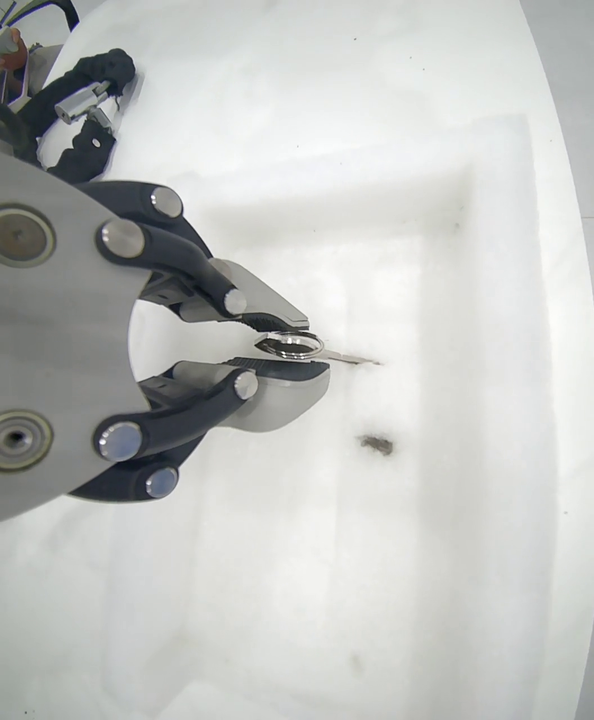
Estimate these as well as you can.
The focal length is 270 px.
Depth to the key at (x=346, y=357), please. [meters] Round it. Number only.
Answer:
0.13
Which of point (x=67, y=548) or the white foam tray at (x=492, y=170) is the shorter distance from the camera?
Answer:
white foam tray at (x=492, y=170)
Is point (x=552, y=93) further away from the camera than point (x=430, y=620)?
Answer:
Yep.
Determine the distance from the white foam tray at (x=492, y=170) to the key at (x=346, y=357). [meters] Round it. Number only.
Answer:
0.11
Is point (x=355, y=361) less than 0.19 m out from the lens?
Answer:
Yep.
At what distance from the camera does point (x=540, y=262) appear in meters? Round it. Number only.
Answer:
0.12
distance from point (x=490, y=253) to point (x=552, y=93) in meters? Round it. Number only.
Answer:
0.12
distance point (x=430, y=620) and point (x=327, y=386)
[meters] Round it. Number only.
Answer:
0.10
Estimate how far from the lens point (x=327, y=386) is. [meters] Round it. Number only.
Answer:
0.12
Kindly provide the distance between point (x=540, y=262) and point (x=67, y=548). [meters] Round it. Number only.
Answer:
0.35
